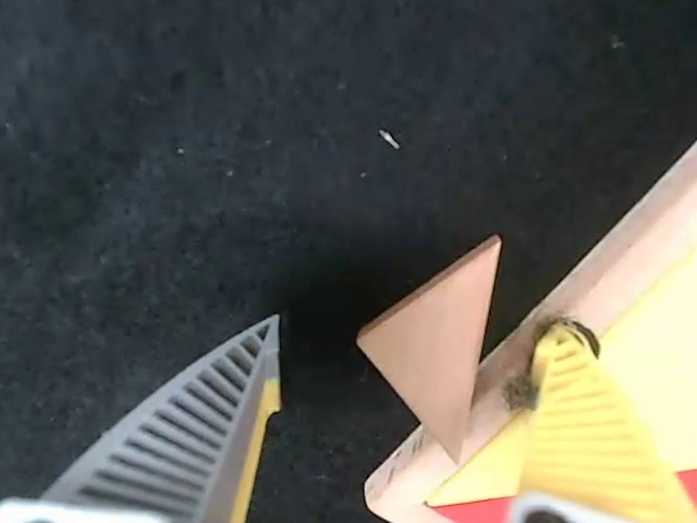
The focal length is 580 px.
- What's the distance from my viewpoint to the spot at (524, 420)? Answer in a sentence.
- The range from the camera to the spot at (524, 420) is 12.8 centimetres.
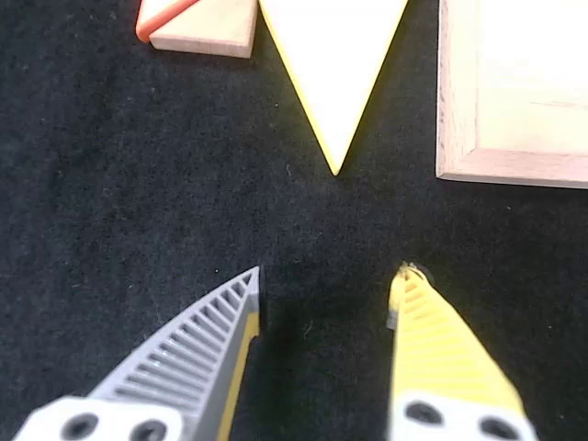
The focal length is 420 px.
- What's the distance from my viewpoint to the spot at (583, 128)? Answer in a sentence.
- The range from the camera to the spot at (583, 128) is 14.0 centimetres.
